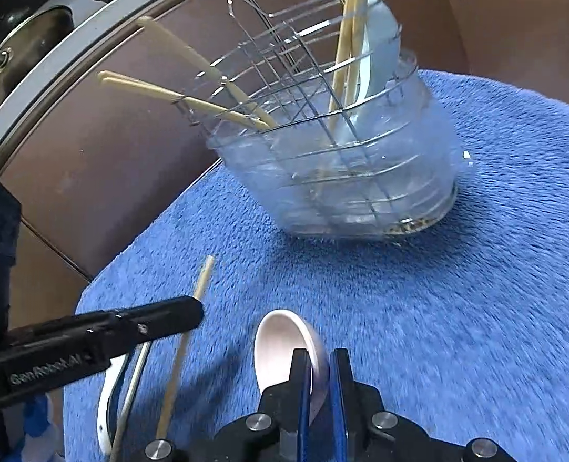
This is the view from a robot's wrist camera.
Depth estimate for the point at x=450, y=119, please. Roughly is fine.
255 mm
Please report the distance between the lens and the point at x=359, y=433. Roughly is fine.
66 mm
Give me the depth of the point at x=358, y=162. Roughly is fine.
159 mm
